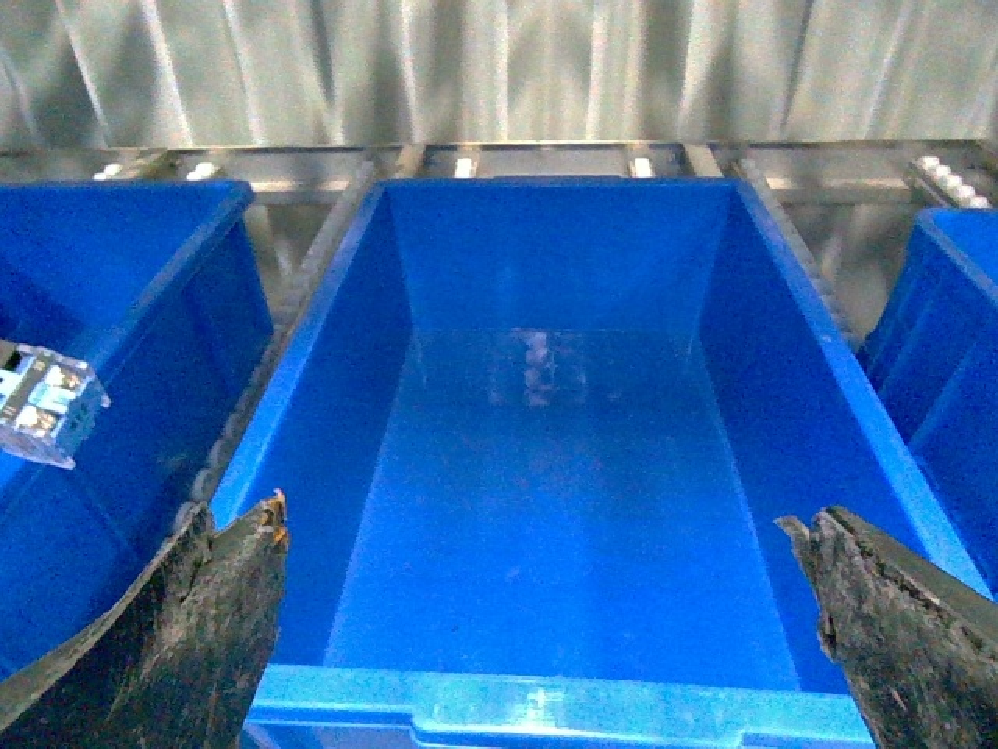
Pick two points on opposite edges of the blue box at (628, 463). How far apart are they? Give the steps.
True size ≈ 36.0 cm
Edge pixels: (233, 463), (913, 463)
Apparent size = 913 - 233 = 680 px
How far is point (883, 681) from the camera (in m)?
0.08
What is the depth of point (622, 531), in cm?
51.0
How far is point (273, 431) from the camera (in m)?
0.36
